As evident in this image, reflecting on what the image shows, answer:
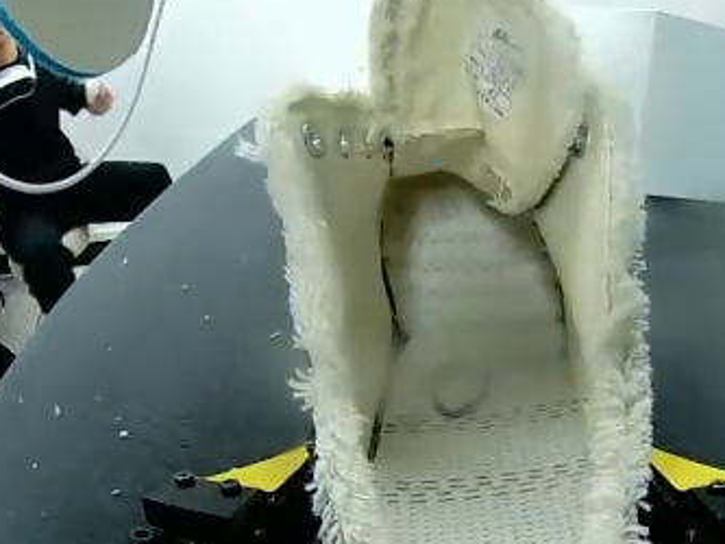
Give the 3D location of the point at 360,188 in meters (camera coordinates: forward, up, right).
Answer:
(0.153, 0.028, -0.001)

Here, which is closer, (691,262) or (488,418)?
(488,418)

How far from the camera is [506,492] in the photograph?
0.107 m

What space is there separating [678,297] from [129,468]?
248mm

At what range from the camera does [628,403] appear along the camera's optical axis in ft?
0.249

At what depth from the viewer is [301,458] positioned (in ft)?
0.336

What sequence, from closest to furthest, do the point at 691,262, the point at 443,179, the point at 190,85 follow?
the point at 443,179 → the point at 691,262 → the point at 190,85

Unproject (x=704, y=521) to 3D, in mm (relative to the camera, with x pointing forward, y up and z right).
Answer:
(53, -43, 55)

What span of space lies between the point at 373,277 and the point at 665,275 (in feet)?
0.522

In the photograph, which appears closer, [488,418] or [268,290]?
[488,418]

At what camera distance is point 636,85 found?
27.1cm

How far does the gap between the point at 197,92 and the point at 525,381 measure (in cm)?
170.9

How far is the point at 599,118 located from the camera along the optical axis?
99mm

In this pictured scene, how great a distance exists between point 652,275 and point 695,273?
2.9 centimetres

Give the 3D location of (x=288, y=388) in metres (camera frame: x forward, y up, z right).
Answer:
(0.163, -0.041, -0.028)

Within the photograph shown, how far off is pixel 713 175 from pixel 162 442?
0.383 m

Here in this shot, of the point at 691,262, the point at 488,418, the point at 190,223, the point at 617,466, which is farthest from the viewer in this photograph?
the point at 190,223

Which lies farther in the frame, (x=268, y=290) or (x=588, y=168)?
(x=268, y=290)

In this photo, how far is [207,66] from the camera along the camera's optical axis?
58.42 inches

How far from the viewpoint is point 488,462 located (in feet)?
0.381

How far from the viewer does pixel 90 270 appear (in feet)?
0.863

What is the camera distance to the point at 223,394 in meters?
0.163

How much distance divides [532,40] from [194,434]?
0.551 feet
